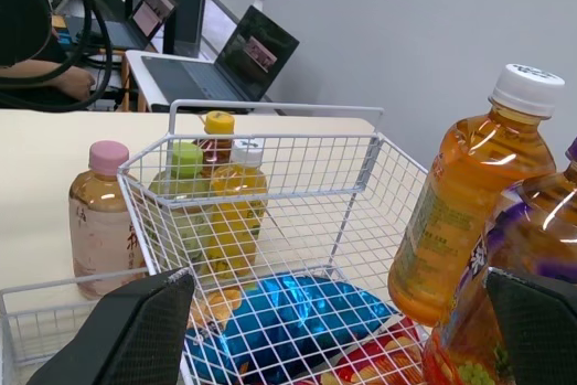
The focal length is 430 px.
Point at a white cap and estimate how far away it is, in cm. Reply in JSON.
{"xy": [526, 89], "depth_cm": 19.9}
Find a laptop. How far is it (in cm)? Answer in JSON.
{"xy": [259, 46], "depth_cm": 112.1}
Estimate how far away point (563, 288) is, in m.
0.081
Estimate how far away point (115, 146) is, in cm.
34.3
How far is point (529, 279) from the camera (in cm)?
9.0
